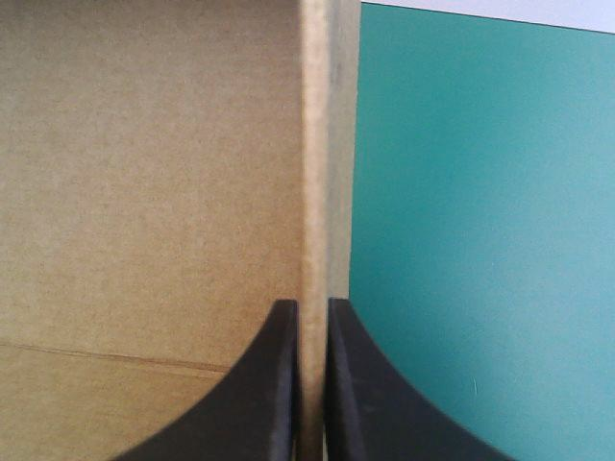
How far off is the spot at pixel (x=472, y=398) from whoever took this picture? 14.4 in
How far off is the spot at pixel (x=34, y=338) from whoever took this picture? 8.4 in
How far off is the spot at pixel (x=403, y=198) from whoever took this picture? 18.4 in
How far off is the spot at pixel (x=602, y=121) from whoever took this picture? 16.8 in
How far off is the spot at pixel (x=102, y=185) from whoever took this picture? 7.8 in
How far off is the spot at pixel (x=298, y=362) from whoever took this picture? 3.8 in
